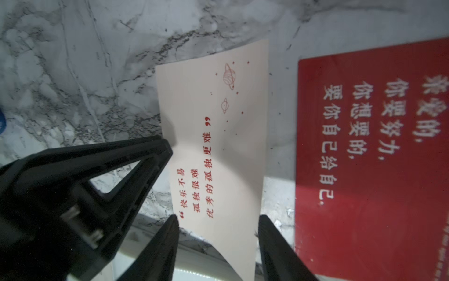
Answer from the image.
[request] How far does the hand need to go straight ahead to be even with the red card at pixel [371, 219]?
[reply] 6 millimeters
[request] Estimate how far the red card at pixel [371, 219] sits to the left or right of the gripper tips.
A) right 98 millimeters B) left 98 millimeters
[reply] A
